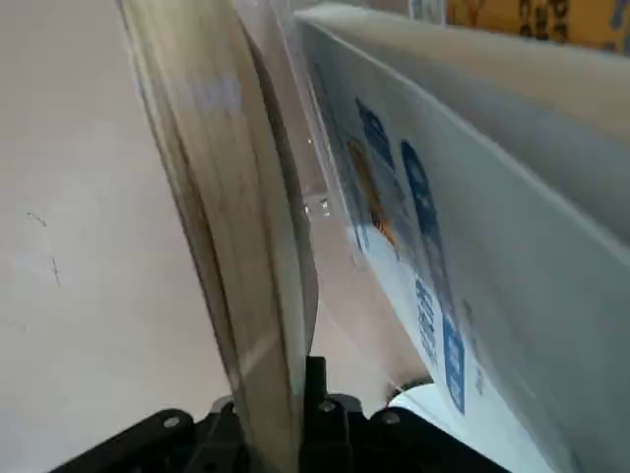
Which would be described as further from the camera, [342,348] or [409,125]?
[342,348]

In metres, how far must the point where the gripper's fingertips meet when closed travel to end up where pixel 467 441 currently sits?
0.097

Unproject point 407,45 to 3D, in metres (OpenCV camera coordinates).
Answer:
(0.024, -0.050, 0.098)

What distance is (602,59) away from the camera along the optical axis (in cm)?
6.3

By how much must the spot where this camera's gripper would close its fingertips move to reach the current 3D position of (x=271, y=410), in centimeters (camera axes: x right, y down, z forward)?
(-0.2, -1.4, -6.6)

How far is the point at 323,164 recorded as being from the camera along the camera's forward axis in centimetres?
35.6

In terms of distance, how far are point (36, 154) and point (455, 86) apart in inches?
15.45

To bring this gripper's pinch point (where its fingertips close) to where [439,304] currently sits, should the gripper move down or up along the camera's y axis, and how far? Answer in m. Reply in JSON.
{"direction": "up", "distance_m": 0.030}

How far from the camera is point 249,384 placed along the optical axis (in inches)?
3.44

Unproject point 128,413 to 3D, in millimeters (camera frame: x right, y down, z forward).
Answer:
(-322, 300, 648)

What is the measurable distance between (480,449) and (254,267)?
0.153 metres

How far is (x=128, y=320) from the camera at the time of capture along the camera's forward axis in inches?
19.47

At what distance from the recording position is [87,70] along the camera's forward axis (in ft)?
0.991

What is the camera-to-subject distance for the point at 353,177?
216 mm

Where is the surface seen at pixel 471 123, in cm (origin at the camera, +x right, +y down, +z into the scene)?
(3.1, -2.3, 7.7)

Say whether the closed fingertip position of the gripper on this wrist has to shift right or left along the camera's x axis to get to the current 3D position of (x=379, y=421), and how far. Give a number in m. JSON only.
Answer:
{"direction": "right", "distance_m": 0.025}

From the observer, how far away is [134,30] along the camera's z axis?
0.070 m

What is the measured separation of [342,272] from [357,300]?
0.054 meters

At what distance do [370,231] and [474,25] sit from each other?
0.137m

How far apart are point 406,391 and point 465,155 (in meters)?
0.618

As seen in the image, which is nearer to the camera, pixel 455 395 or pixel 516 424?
pixel 516 424

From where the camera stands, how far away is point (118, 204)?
383 millimetres

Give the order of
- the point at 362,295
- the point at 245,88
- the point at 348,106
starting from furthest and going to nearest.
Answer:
the point at 362,295, the point at 348,106, the point at 245,88

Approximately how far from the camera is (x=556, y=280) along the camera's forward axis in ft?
0.219

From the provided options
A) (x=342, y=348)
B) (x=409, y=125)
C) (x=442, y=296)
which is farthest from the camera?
(x=342, y=348)

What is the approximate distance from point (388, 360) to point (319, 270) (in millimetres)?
217

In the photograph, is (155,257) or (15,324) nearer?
(155,257)
